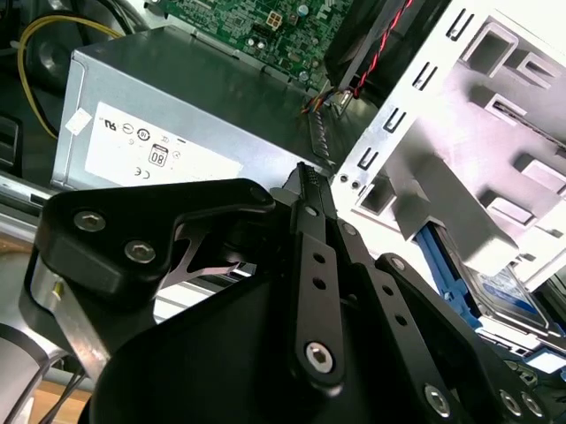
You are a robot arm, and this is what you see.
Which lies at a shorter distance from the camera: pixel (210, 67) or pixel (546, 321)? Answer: pixel (210, 67)
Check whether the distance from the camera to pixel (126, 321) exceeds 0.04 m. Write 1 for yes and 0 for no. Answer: 1
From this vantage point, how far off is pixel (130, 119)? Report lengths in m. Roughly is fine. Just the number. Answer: 0.18
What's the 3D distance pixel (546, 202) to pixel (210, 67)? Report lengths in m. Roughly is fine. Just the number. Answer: 0.36
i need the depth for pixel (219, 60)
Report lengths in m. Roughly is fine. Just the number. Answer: 0.27
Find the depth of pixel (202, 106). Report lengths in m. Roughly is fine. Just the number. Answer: 0.18
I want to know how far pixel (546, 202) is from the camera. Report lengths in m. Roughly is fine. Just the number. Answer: 0.37
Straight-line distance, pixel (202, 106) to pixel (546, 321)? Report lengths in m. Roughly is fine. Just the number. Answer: 0.32
